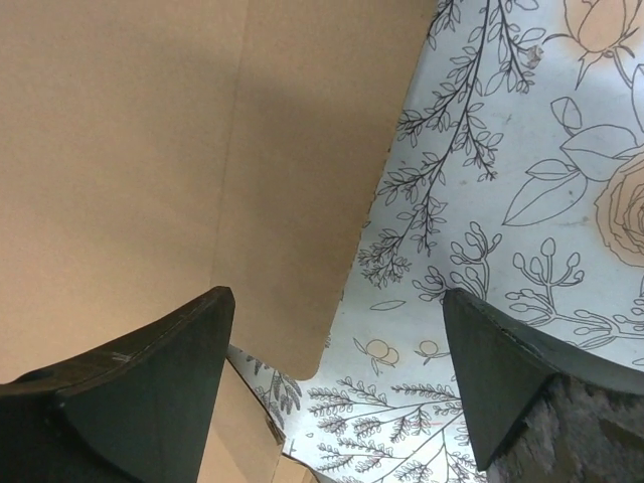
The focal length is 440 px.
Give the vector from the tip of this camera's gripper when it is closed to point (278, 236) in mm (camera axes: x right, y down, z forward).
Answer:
(-21, -22, 7)

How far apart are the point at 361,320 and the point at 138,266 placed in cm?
10.3

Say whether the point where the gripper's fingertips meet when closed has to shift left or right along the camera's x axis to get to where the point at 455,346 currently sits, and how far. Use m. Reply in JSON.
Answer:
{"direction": "right", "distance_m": 0.037}

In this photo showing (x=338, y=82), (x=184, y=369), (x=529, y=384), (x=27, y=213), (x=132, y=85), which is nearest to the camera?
(x=529, y=384)

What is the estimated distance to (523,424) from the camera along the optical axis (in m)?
0.085

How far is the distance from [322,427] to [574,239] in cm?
13.8

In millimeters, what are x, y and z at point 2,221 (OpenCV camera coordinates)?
(-156, -10, 217)

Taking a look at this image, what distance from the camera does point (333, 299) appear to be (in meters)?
0.152

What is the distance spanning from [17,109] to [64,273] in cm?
7.8

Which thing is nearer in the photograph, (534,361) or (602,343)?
(534,361)

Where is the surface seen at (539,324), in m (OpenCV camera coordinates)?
(0.074, 0.028, 0.143)

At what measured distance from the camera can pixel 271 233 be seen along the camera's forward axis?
6.19 inches

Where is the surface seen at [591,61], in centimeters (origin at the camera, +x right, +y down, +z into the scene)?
(6.9, -4.6, 10.8)

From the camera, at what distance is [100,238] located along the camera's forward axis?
19.8 centimetres

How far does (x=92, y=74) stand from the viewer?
0.162 meters

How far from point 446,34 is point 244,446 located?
182mm

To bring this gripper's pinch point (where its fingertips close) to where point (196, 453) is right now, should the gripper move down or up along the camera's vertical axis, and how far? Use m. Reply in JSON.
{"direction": "down", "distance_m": 0.036}

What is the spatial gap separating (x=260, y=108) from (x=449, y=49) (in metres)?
0.061

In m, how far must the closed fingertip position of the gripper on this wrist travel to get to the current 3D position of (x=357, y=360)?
0.042

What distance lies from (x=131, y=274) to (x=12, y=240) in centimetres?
7.3

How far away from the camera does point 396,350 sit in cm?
16.9

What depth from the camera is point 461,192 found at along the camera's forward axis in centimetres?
13.4

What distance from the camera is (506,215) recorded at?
132 mm

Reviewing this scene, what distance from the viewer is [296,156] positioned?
0.467 ft

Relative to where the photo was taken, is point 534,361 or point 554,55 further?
point 554,55

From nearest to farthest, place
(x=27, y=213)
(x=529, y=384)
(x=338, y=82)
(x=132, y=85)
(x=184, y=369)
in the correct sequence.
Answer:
(x=529, y=384), (x=184, y=369), (x=338, y=82), (x=132, y=85), (x=27, y=213)

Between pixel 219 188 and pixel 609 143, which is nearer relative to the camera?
pixel 609 143
